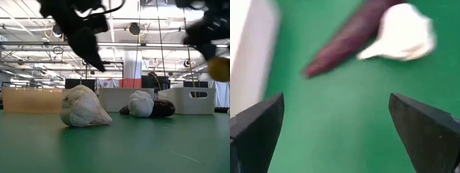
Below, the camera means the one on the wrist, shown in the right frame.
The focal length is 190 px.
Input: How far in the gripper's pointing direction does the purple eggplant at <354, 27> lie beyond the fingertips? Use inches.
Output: 4.8 inches
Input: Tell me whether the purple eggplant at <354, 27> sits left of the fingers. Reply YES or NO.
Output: NO
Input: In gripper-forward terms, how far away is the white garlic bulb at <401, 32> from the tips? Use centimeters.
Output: 9.0 centimeters
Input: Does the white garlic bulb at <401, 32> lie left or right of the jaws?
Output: right
